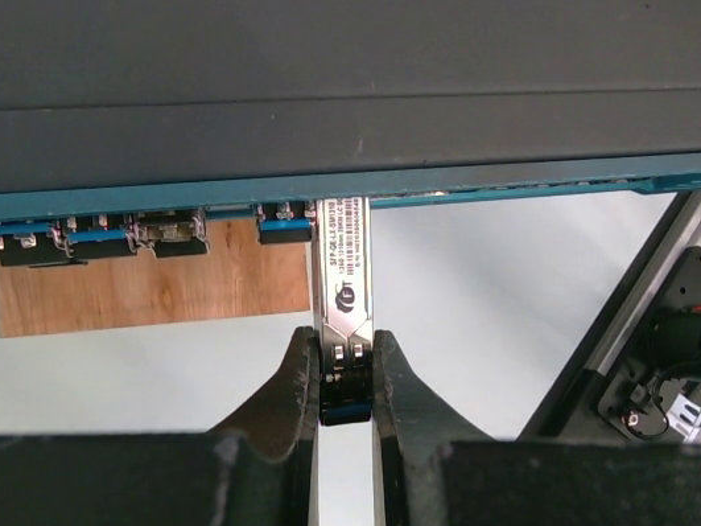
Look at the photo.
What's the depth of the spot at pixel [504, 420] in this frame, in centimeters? approx. 45.0cm
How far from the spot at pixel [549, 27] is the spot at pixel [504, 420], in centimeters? approx. 39.2cm
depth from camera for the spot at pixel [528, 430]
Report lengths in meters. approx. 0.455m
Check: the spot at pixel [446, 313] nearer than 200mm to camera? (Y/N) N
